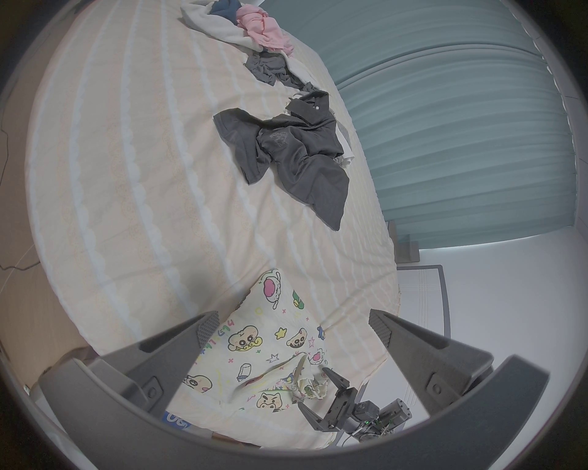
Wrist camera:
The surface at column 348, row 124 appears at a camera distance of 873 mm.
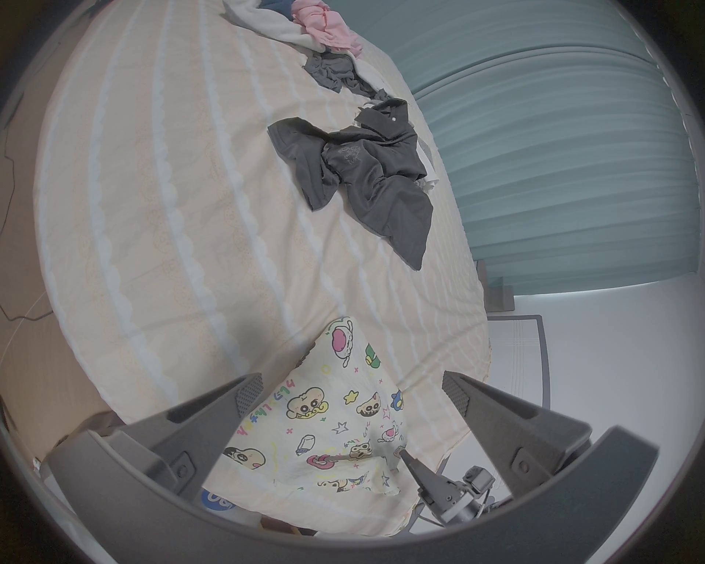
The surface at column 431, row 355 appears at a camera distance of 500 mm.
